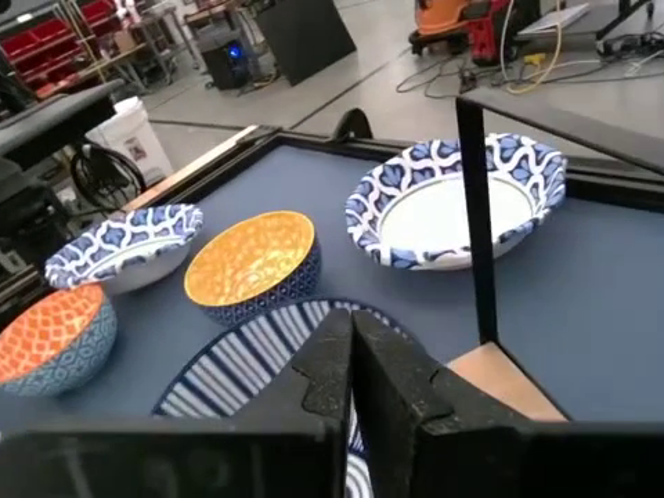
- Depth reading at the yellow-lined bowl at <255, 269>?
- 43.8 cm.
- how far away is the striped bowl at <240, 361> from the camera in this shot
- 19.2 cm.
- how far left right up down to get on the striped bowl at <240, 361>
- 4.0 cm left, then 5.6 cm down.
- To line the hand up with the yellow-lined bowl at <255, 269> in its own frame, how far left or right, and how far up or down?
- 6.3 cm left, then 11.4 cm down.
